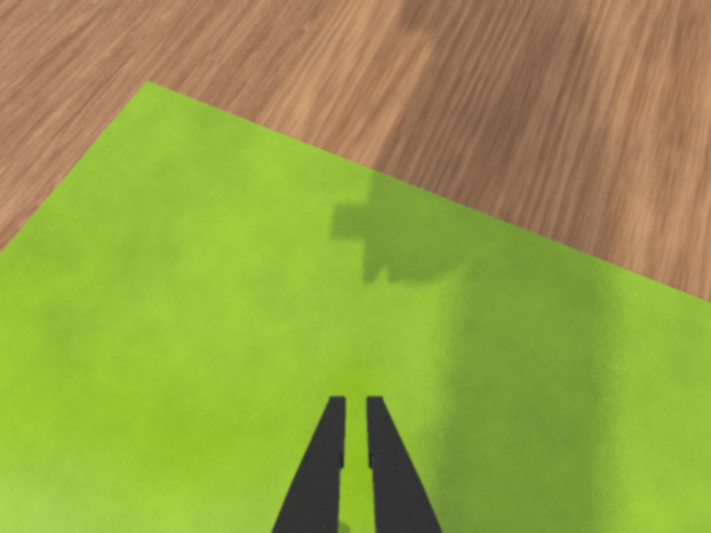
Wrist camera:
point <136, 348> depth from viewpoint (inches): 6.8
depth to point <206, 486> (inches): 6.0
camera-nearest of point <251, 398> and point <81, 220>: point <251, 398>
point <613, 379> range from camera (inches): 6.6
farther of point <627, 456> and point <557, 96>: point <557, 96>
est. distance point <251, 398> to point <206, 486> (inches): 1.7
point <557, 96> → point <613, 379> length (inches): 7.2
